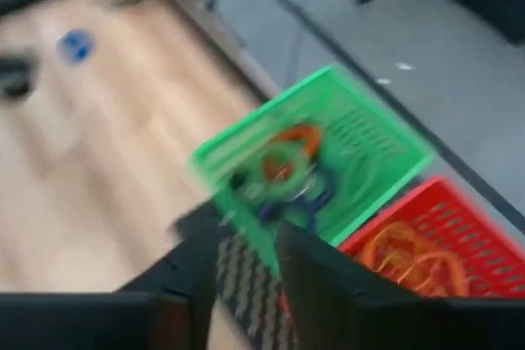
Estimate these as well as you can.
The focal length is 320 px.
Along where the gripper points, the separation between its tips and the green basket located at (x=376, y=155) is 6.4 in.
Lining my fingers up with the green basket located at (x=376, y=155) takes a sideways move of 4.7 in to the right.
The red basket located at (x=435, y=208) is located 7.9 in from the end effector's fingertips.
